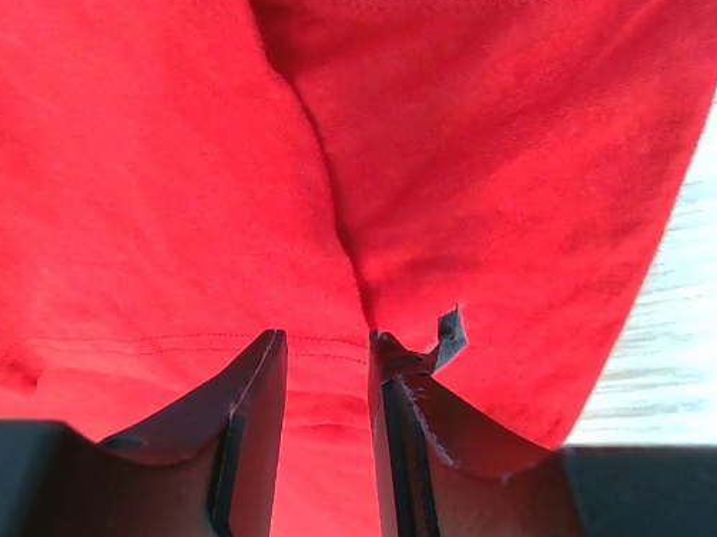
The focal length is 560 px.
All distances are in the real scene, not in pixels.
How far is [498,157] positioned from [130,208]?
0.343 feet

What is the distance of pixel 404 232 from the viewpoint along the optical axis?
147 millimetres

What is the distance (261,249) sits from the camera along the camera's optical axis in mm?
158

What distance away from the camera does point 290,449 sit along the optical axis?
223 mm

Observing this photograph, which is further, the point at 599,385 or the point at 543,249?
the point at 599,385

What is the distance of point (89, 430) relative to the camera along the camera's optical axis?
0.253 meters

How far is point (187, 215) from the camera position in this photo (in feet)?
0.519

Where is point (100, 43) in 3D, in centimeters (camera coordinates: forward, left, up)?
(13.0, 6.1, 5.4)

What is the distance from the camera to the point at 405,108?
0.415ft

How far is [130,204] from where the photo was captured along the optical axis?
0.526 feet

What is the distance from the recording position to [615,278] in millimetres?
140

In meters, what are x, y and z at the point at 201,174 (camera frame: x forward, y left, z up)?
(0.149, 0.042, 0.025)

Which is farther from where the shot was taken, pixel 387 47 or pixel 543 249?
pixel 543 249

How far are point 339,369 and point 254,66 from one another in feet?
0.312

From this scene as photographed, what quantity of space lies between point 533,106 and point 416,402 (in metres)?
0.067

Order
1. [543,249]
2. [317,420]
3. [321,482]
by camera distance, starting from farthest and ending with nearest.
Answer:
1. [321,482]
2. [317,420]
3. [543,249]

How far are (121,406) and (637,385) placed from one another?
200 millimetres

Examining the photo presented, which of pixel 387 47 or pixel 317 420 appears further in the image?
pixel 317 420

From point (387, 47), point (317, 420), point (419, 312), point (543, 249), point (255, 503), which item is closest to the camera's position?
point (255, 503)

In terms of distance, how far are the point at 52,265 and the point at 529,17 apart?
157 mm

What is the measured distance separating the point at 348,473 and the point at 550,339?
0.115 m

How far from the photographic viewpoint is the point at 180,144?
14.4 cm

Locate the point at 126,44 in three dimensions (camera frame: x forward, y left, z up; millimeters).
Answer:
(129, 55, 53)
